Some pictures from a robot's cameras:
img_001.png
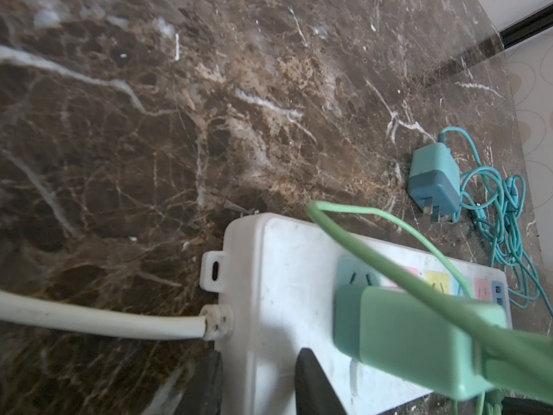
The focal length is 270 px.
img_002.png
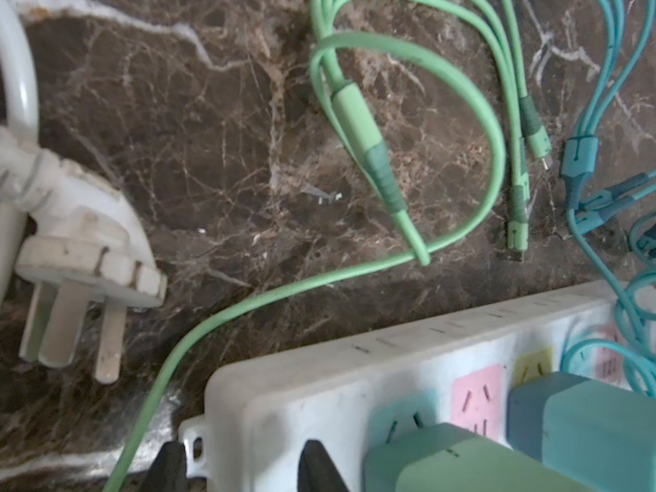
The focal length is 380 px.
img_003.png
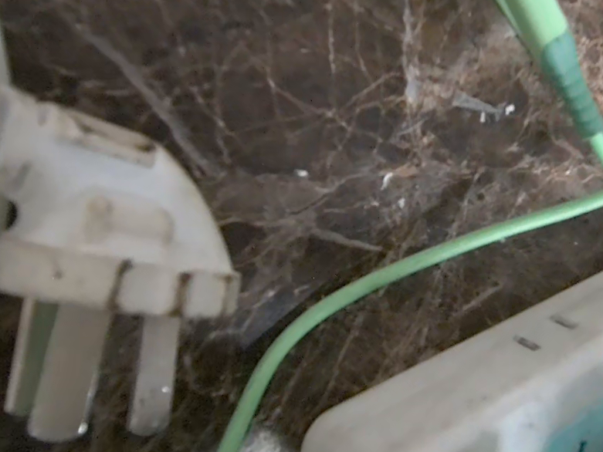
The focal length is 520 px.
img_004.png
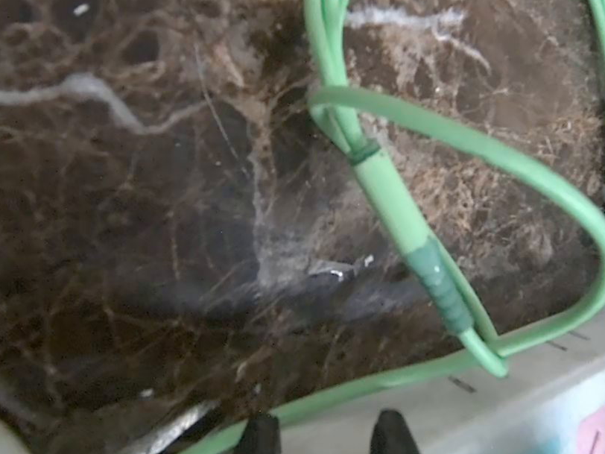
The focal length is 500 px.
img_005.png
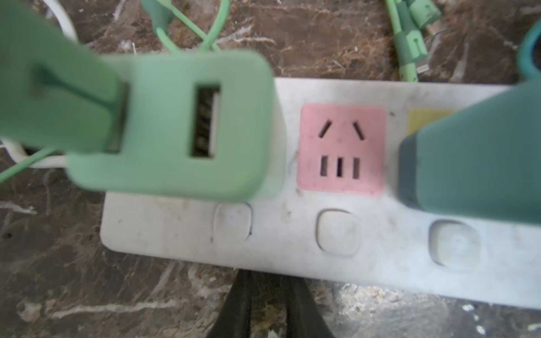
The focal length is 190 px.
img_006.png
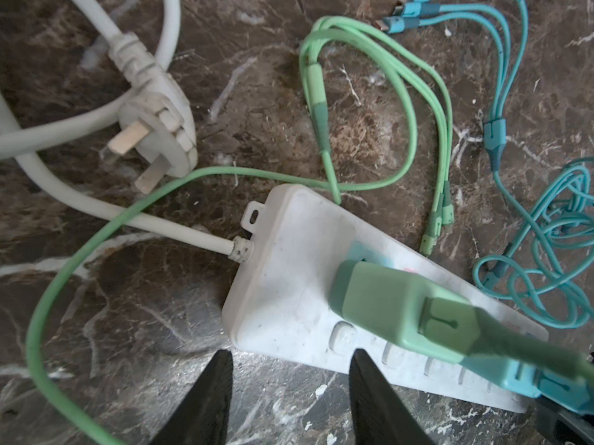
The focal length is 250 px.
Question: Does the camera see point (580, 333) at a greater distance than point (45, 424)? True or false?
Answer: True.

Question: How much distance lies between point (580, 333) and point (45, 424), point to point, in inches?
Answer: 21.9 inches.

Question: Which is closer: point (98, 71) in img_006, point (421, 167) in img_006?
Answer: Point (98, 71) in img_006.

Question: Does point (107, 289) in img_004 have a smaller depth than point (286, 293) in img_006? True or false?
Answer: True.

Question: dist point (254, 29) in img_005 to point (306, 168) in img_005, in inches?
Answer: 3.7 inches.

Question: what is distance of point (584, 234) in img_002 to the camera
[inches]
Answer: 11.7 inches.

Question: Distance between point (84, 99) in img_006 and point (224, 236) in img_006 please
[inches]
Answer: 3.2 inches.

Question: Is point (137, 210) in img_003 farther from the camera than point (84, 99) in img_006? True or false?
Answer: False.

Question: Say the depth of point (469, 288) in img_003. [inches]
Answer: 5.1 inches.

